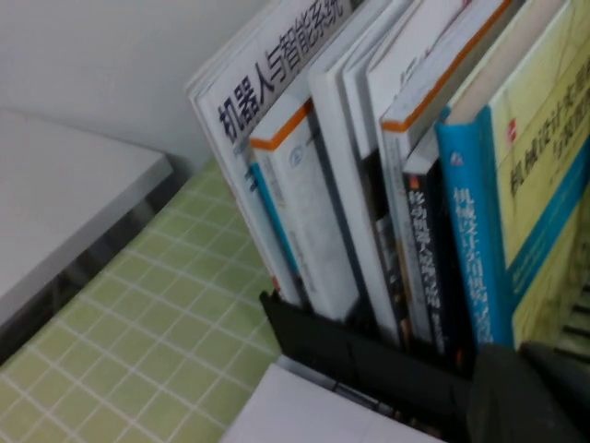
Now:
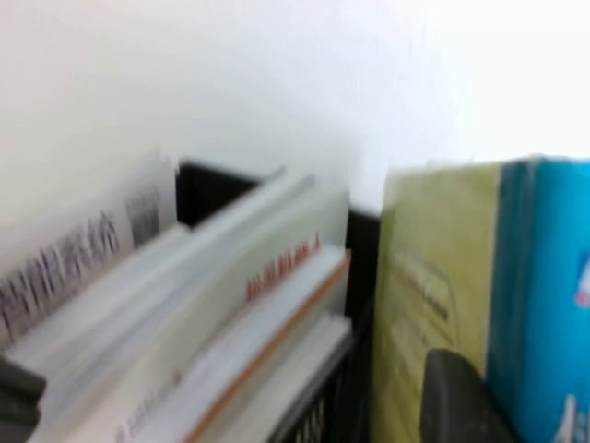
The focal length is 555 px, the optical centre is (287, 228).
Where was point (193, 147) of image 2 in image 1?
out of view
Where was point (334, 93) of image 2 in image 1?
out of view
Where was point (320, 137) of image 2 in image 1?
out of view
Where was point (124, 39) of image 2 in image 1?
out of view
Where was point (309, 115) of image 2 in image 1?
out of view
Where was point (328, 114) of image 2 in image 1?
out of view
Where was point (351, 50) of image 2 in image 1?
out of view
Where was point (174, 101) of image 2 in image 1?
out of view
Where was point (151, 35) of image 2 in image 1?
out of view
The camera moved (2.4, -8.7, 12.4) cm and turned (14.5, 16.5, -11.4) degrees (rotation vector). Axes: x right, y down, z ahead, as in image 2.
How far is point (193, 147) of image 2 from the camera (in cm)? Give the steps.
Same point in image 1: out of view, so can't triangulate
Depth ≈ 50.2 cm
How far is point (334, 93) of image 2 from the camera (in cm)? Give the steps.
Same point in image 1: out of view, so can't triangulate
Depth ≈ 44.7 cm
